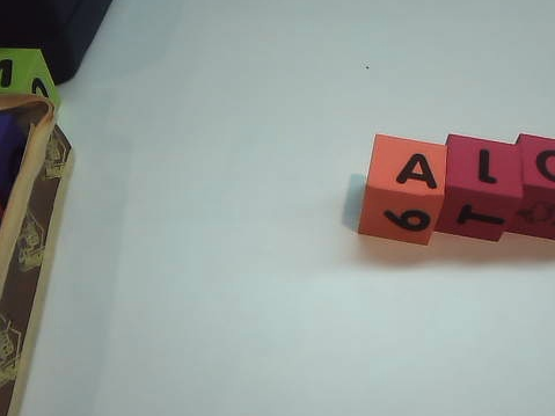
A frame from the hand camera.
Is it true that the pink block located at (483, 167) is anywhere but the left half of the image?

yes

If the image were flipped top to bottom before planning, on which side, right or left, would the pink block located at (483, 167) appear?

right

